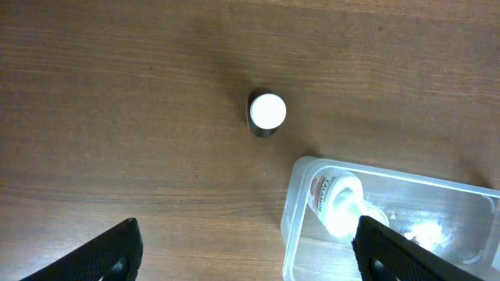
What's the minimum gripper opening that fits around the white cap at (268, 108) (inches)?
1.2 in
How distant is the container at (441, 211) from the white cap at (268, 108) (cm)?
31.1 cm
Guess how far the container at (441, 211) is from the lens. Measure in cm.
34.9 cm
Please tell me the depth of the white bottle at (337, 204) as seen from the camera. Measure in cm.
23.0 cm
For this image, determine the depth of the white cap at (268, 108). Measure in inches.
8.5 in
